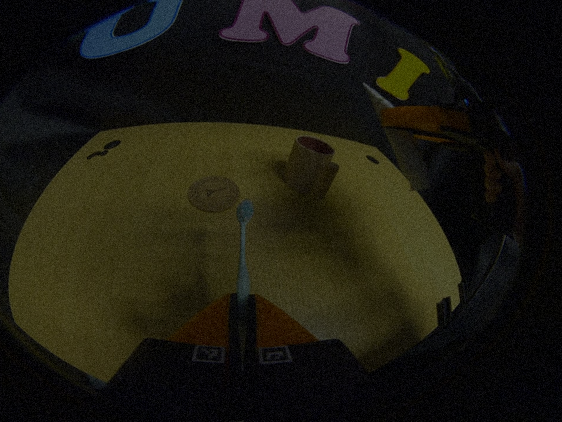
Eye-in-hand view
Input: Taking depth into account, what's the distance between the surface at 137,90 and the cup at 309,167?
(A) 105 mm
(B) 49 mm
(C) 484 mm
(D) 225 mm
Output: (C) 484 mm
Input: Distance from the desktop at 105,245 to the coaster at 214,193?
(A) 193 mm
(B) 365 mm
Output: (A) 193 mm
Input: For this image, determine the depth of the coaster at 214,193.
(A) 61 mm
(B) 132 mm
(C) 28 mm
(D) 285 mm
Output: (D) 285 mm
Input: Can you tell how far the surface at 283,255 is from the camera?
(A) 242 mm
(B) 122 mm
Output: (A) 242 mm
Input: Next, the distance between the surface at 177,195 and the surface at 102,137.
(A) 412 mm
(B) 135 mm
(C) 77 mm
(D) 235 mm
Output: (A) 412 mm
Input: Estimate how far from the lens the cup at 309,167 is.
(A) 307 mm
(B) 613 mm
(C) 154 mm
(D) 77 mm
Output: (A) 307 mm
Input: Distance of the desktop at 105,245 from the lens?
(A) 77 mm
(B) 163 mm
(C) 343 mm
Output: (B) 163 mm
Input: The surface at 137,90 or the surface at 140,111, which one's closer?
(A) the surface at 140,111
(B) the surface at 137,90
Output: (B) the surface at 137,90
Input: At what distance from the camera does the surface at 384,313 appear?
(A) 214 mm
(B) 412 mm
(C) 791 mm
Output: (A) 214 mm
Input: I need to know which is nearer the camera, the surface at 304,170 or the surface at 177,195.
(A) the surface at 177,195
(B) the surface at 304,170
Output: (A) the surface at 177,195
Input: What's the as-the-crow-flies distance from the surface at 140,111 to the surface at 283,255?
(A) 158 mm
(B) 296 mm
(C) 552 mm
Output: (C) 552 mm
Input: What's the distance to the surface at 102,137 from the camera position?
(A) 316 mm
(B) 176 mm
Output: (A) 316 mm
